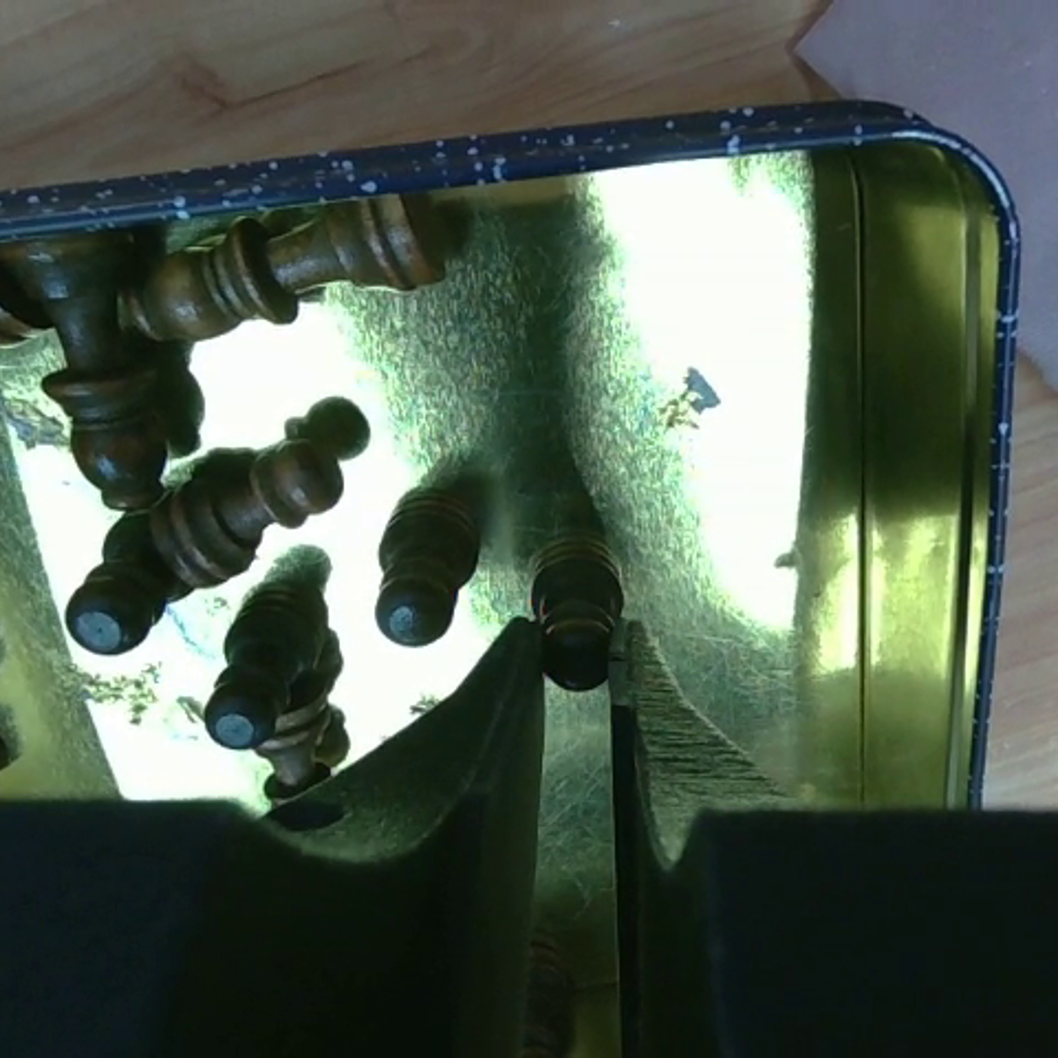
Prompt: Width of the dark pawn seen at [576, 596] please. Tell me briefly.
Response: Maybe 0.6 inches.

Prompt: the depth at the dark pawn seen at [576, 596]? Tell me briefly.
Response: Estimated at 6.0 inches.

